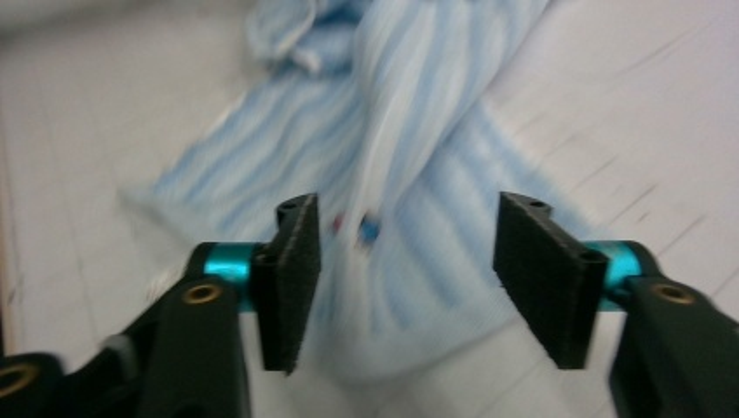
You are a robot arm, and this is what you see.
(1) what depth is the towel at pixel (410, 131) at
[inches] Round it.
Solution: ~6 in.
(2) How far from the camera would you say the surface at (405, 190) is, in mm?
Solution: ~158 mm.
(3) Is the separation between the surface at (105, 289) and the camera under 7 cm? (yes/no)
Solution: No.
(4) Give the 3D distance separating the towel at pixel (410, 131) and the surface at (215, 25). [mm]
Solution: ~195 mm.
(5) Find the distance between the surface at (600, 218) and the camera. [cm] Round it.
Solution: ~15 cm.
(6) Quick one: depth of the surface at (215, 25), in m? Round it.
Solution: ~0.27 m.
